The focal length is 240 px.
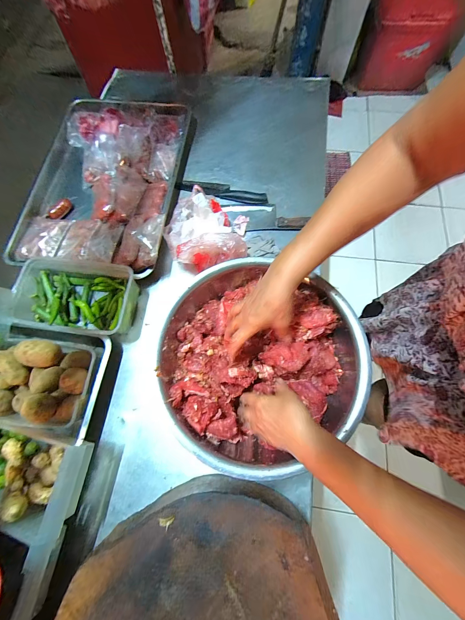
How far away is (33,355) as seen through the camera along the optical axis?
46.3 centimetres

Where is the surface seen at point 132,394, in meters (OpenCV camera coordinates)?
(-0.223, 0.187, 0.533)

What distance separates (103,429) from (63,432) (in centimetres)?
7.8

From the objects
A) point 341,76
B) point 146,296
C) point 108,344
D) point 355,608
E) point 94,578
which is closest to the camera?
point 94,578

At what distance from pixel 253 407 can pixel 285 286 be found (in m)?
0.21

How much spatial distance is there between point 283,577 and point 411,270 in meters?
1.41

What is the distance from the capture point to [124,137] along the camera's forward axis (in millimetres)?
668

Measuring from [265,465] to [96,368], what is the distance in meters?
0.39

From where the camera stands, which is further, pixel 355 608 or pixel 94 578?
pixel 355 608

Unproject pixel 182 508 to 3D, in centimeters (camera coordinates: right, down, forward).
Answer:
(-7.9, 31.2, 37.7)

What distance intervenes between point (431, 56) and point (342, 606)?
2.96m

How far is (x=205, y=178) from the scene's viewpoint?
2.275ft

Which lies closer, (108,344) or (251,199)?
(108,344)

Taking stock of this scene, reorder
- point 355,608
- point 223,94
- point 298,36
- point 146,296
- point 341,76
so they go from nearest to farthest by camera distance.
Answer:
point 146,296 < point 223,94 < point 355,608 < point 298,36 < point 341,76

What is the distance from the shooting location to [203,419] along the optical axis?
0.40m

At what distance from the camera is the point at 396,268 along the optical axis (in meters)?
1.29

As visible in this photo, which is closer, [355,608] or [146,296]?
[146,296]

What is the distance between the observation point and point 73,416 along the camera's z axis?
457mm

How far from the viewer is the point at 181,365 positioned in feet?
1.64

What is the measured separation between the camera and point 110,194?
614 millimetres

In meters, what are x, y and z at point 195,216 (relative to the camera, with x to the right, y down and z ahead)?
(-0.090, -0.225, 0.582)

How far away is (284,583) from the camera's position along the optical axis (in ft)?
1.12

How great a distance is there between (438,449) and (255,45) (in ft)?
8.67
